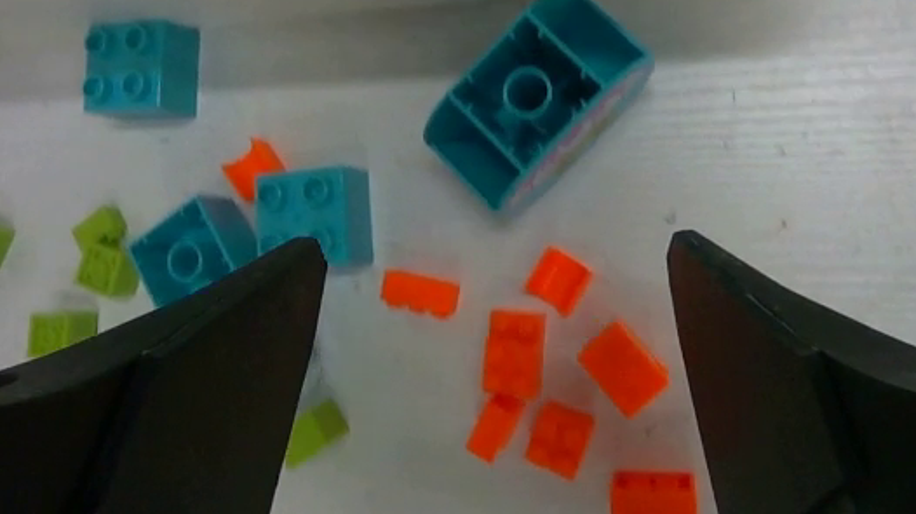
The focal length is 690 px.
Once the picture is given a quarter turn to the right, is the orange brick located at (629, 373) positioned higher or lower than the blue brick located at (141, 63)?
lower
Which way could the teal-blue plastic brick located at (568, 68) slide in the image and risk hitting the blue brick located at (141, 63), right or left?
left
